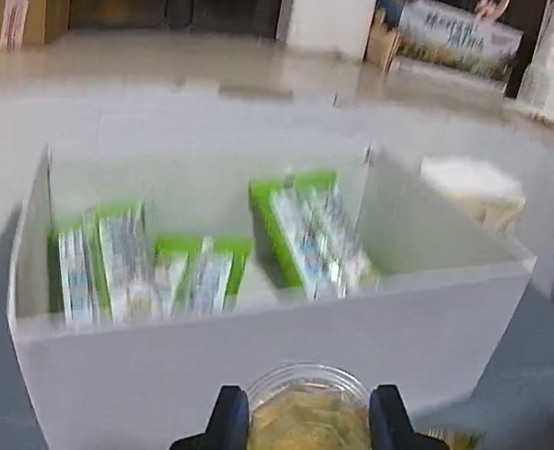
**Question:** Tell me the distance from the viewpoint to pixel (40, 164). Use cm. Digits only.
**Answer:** 28.8

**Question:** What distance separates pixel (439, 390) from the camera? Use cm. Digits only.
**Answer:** 28.6

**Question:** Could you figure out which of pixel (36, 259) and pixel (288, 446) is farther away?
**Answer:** pixel (36, 259)

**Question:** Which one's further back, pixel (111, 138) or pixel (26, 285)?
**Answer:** pixel (111, 138)

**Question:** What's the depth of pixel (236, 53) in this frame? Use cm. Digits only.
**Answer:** 77.4

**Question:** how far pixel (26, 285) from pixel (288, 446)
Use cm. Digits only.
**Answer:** 16.2

